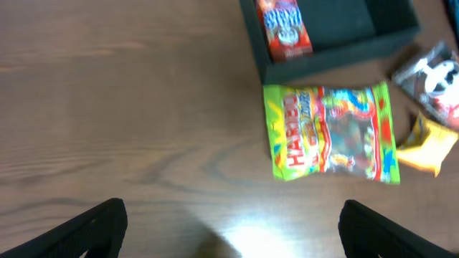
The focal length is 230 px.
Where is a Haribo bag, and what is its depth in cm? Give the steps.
Position in the image: (330, 132)
Edges: (269, 135), (392, 132)
Apparent size = sqrt((392 - 269)^2 + (135 - 132)^2) = 123 px
Physical size ≈ 17.4 cm
Depth = focal length * physical size / apparent size = 230 * 17.4 / 123 = 32.5 cm
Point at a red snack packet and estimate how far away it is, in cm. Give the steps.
Position in the image: (289, 42)
Edges: (266, 31), (302, 21)
Apparent size = sqrt((302 - 266)^2 + (31 - 21)^2) = 37 px
Physical size ≈ 5.4 cm
Depth = focal length * physical size / apparent size = 230 * 5.4 / 37 = 33.6 cm
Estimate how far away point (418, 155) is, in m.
0.318
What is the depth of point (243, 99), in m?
0.367
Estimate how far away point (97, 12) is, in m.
0.407
